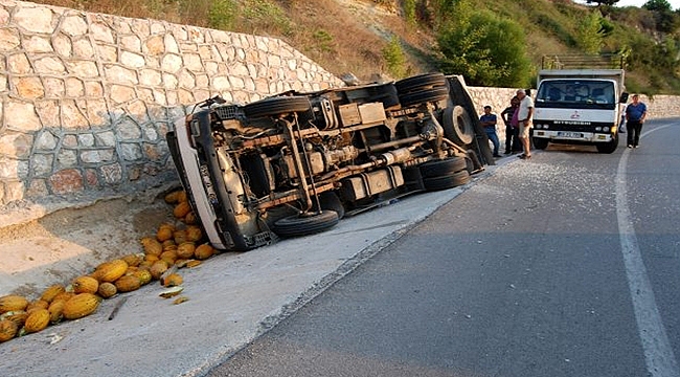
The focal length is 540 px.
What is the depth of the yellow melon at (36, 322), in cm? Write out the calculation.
Endpoints: (25, 321), (50, 321)
Real size: about 21.5 cm
Apparent size = 50 - 25 = 25 px
Distance from the camera = focal length * real size / apparent size = 540 * 21.5 / 25 = 464.4 cm
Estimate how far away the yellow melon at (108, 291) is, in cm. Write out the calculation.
Endpoints: (98, 290), (117, 290)
Real size: about 19.7 cm
Apparent size = 117 - 98 = 19 px
Distance from the camera = focal length * real size / apparent size = 540 * 19.7 / 19 = 559.9 cm
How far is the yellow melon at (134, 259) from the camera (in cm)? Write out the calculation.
Endpoints: (120, 258), (144, 256)
Real size: about 28.1 cm
Apparent size = sqrt((144 - 120)^2 + (258 - 256)^2) = 24 px
Distance from the camera = focal length * real size / apparent size = 540 * 28.1 / 24 = 632.2 cm
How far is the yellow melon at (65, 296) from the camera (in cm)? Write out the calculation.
Endpoints: (53, 299), (74, 293)
Real size: about 20.5 cm
Apparent size = sqrt((74 - 53)^2 + (299 - 293)^2) = 22 px
Distance from the camera = focal length * real size / apparent size = 540 * 20.5 / 22 = 503.2 cm
